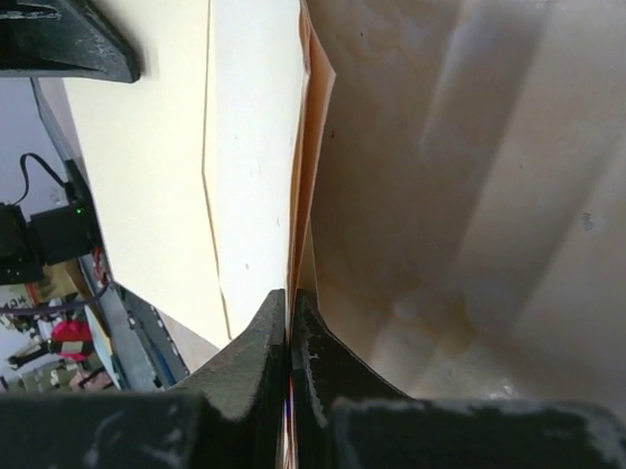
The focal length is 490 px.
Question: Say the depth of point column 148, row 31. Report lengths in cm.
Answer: about 17.0 centimeters

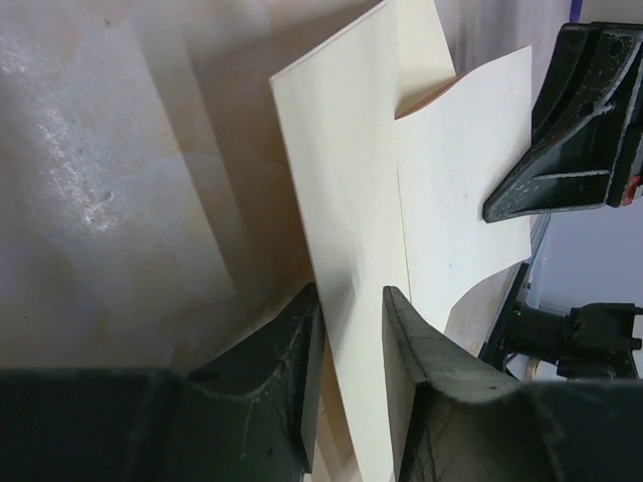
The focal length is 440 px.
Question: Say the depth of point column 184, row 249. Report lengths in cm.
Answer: about 11.0 centimeters

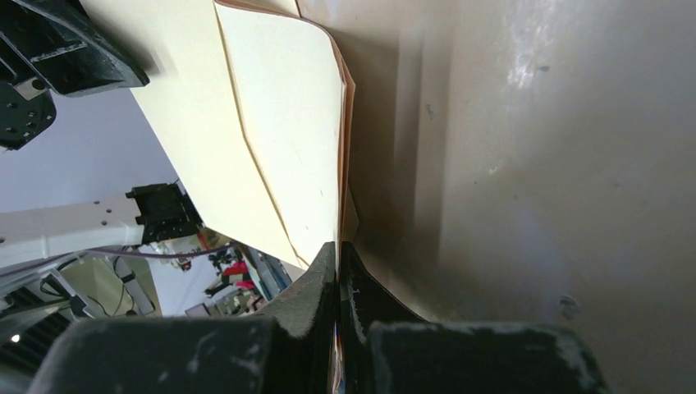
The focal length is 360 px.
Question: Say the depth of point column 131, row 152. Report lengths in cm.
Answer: about 78.4 centimeters

